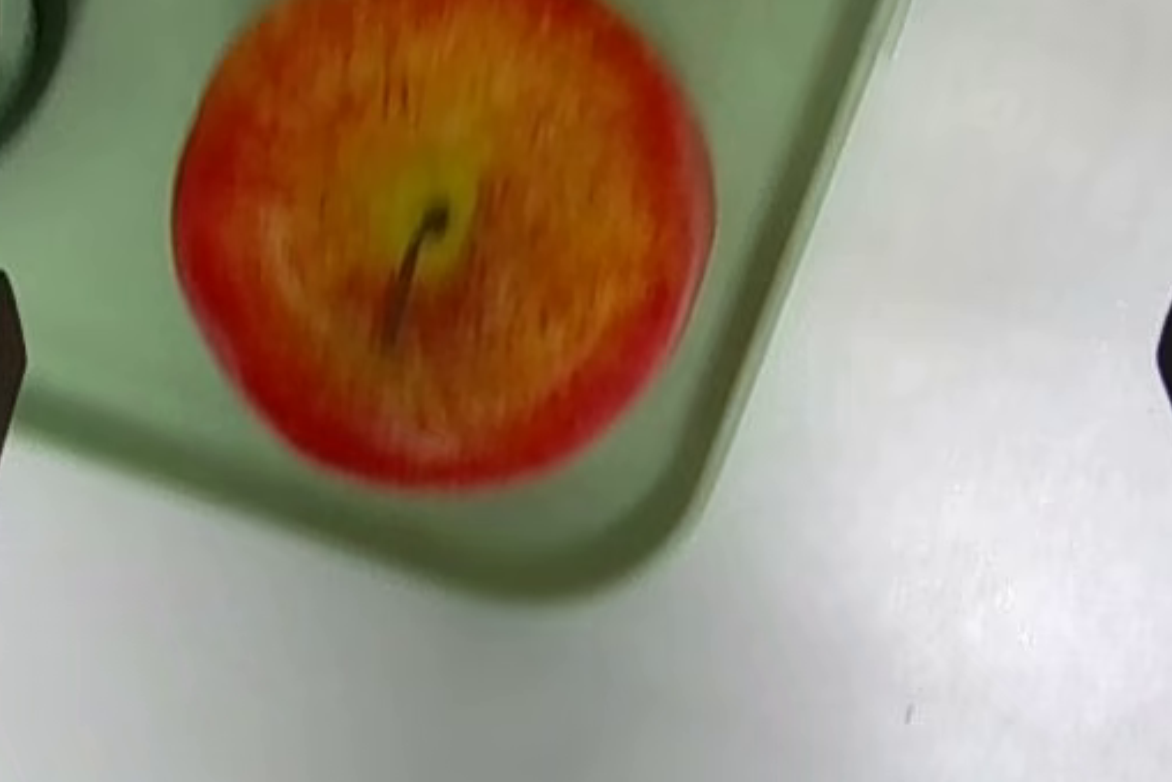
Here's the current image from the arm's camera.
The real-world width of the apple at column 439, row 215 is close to 7 cm.
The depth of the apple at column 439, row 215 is 19 cm.
